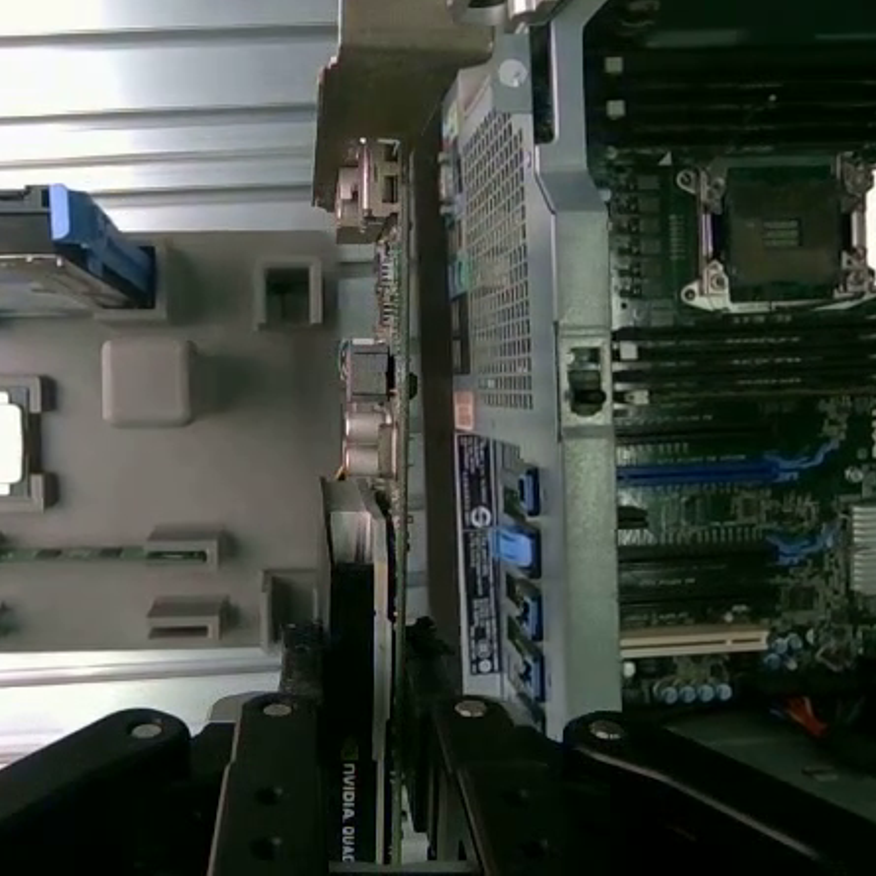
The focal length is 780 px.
To reach the power supply label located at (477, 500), the CPU socket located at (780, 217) would have to move horizontally in the image, toward the left.
In image terms, the vertical direction the CPU socket must move to reach the power supply label is down.
